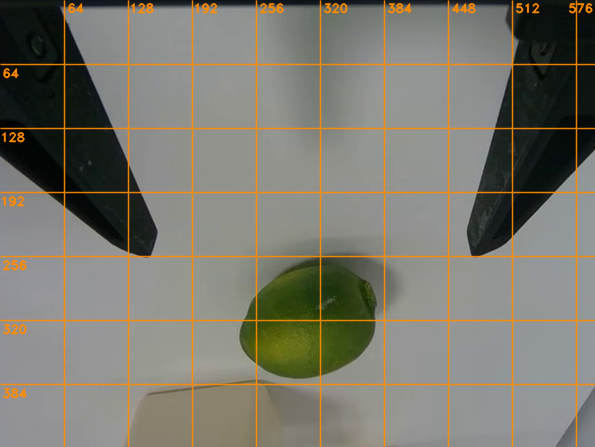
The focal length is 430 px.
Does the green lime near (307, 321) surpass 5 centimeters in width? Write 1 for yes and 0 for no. 1
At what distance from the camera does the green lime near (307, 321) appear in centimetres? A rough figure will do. 25
